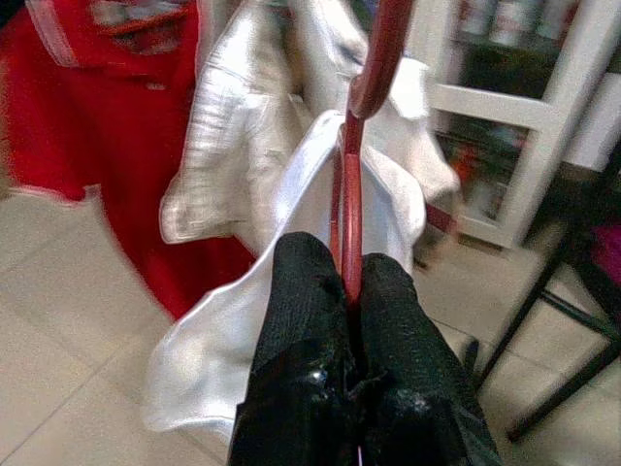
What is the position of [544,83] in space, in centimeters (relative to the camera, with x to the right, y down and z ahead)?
(51.4, -31.7, 85.2)

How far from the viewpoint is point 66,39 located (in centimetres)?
44.1

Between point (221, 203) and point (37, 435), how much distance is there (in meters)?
0.754

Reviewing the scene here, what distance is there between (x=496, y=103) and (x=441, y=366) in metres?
0.976

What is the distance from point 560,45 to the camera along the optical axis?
815 mm

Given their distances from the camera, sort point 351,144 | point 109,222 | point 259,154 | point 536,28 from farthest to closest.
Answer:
point 536,28
point 109,222
point 259,154
point 351,144

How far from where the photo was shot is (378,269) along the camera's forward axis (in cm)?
8.3

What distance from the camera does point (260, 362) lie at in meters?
0.062

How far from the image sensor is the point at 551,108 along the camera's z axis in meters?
0.853

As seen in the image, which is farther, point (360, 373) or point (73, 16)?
point (73, 16)

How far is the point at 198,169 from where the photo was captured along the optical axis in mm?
415

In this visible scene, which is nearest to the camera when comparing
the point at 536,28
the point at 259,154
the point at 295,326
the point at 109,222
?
the point at 295,326

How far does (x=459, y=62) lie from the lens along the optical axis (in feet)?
2.959

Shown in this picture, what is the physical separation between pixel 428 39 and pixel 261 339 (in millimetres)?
949

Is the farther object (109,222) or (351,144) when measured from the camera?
(109,222)

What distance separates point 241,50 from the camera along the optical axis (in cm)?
36.3

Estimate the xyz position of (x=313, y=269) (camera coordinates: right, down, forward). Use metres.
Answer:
(0.001, 0.008, 0.078)

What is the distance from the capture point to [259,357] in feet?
0.205

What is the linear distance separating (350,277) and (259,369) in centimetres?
2.8

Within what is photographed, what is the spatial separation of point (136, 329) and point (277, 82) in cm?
78.1

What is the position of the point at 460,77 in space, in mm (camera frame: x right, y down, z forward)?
(354, -356, 918)

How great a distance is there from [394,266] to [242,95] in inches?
12.44

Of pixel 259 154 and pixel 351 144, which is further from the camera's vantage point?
pixel 259 154
